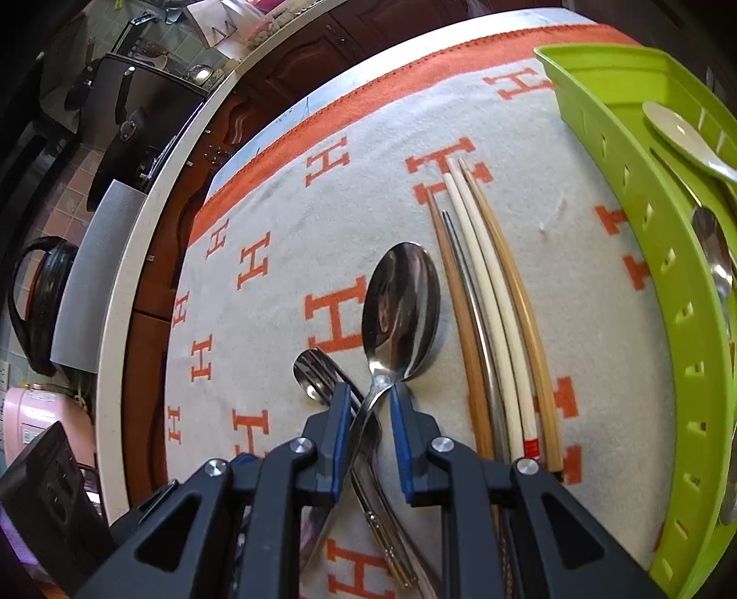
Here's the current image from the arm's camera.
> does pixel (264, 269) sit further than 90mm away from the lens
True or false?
true
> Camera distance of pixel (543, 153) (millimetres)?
115mm
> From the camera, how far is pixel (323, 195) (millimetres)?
202mm
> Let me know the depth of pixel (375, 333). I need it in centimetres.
13.5cm
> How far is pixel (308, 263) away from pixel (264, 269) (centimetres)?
5.3cm
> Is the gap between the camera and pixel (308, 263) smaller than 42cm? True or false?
true
